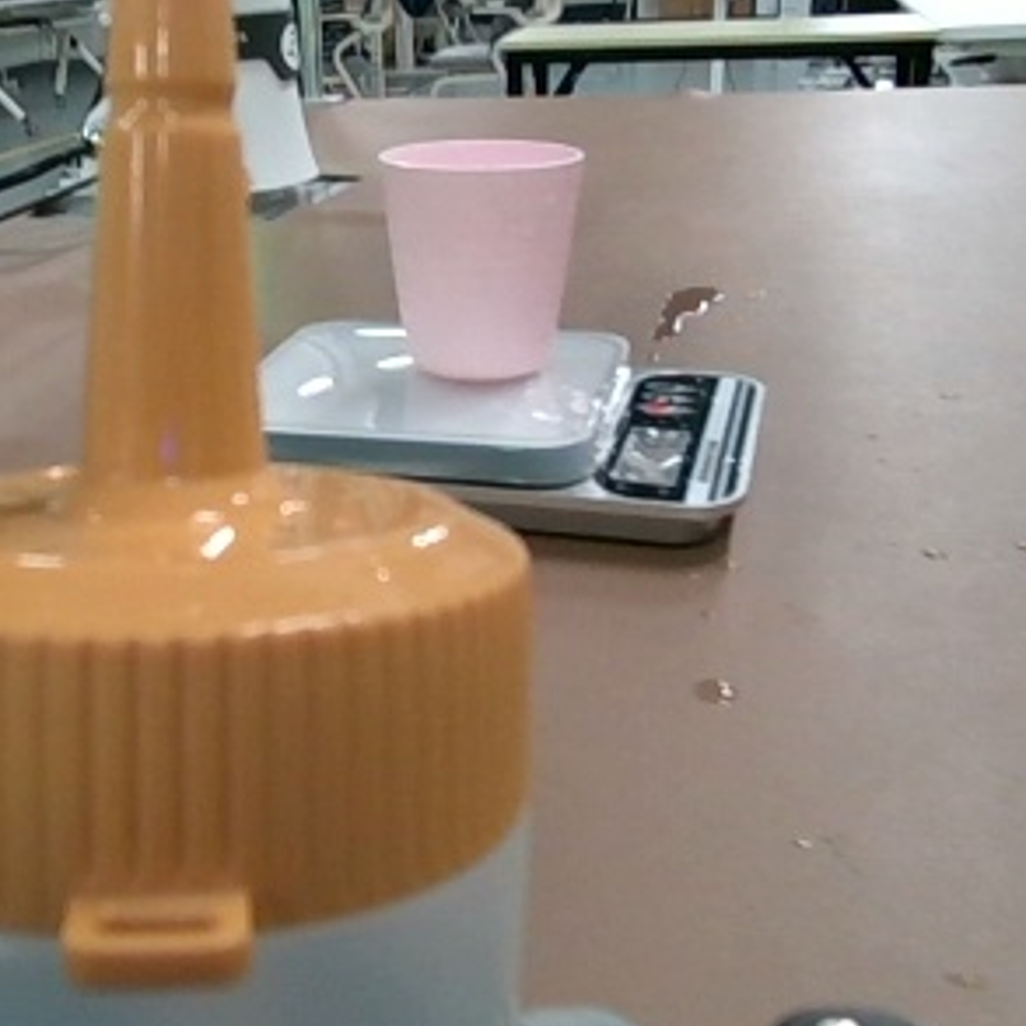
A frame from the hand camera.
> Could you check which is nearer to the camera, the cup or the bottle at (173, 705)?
the bottle
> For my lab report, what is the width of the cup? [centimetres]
approximately 6.6 centimetres
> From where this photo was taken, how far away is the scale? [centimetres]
approximately 49.0 centimetres
